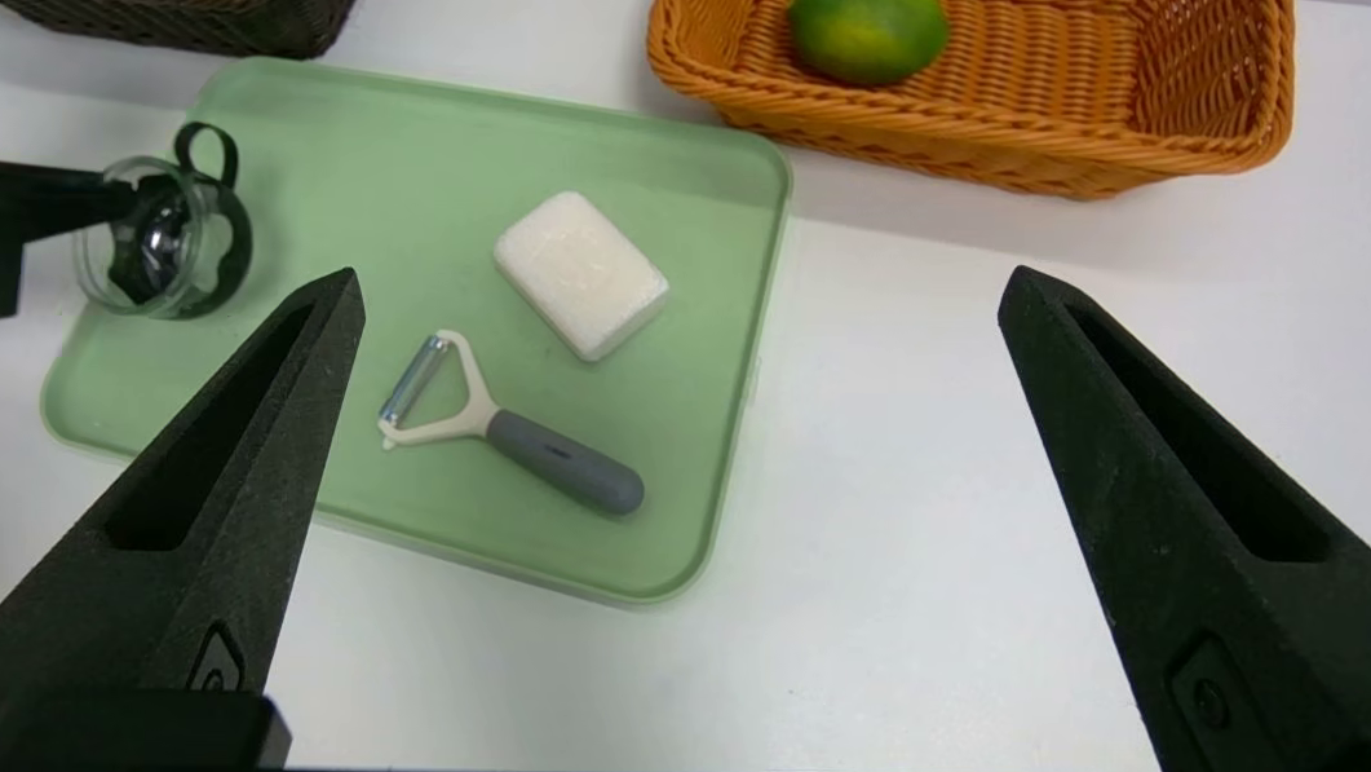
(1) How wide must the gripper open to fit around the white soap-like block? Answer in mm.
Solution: The physical width of the white soap-like block comes out to 61 millimeters.
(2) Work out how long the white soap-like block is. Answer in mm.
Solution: In real life, the white soap-like block is about 89 millimeters long.
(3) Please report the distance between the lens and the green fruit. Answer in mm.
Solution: The distance between the lens and the green fruit is 432 millimeters.
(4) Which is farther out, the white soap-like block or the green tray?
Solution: Between the green tray and the white soap-like block, the one that lies farther from the camera is the green tray.
